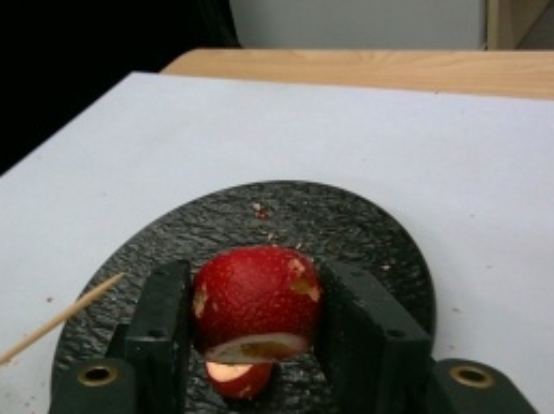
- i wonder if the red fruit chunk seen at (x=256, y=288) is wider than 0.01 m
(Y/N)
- Y
